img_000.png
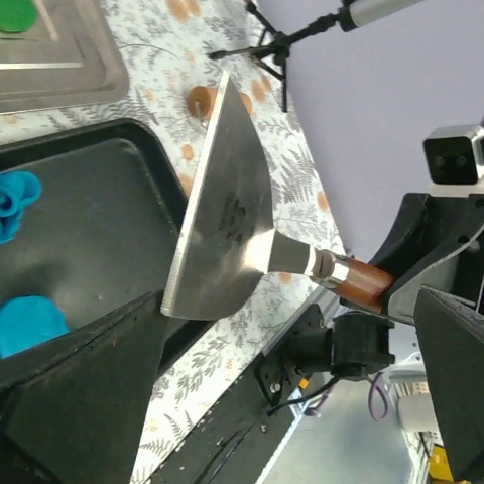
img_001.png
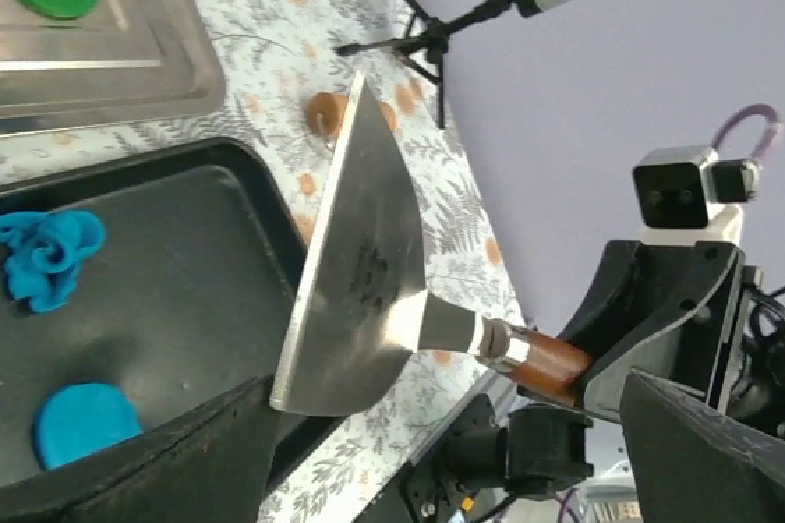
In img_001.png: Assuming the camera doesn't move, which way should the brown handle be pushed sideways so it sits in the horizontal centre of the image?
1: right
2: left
2: left
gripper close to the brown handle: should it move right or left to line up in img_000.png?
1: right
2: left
1: right
